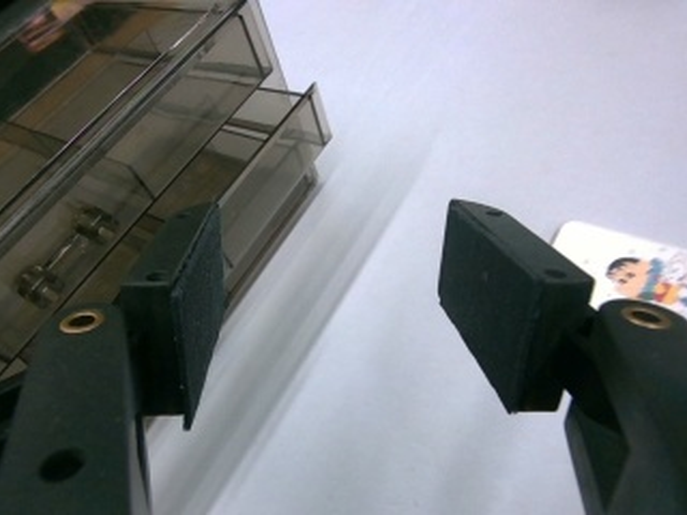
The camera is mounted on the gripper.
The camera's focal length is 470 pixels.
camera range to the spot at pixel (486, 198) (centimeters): 22.9
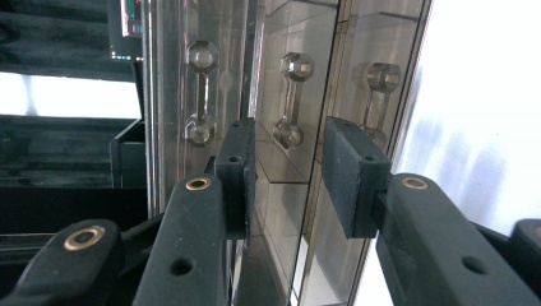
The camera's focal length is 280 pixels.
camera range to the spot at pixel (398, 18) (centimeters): 10.7
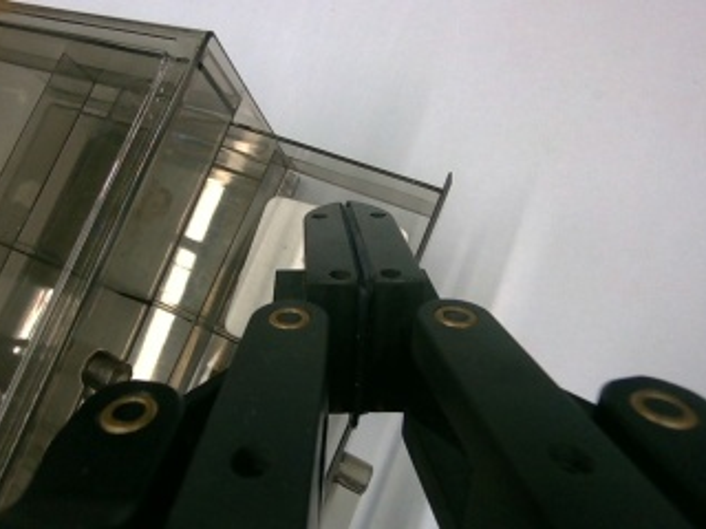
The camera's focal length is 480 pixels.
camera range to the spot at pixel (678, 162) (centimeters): 21.1
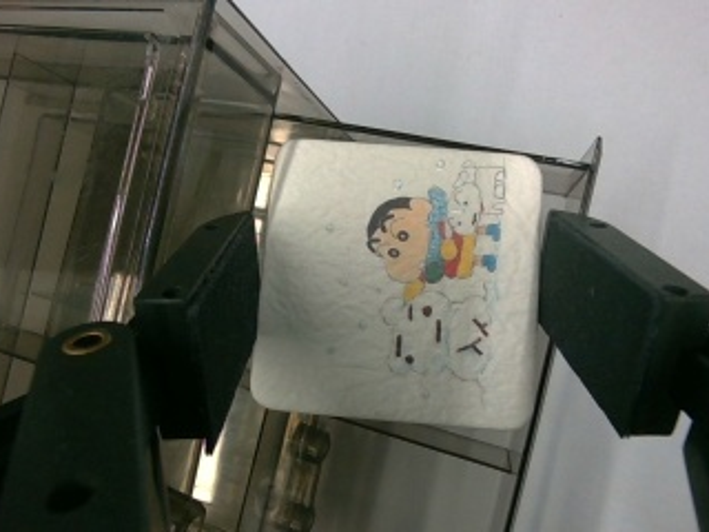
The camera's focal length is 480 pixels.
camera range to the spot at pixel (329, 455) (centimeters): 18.2
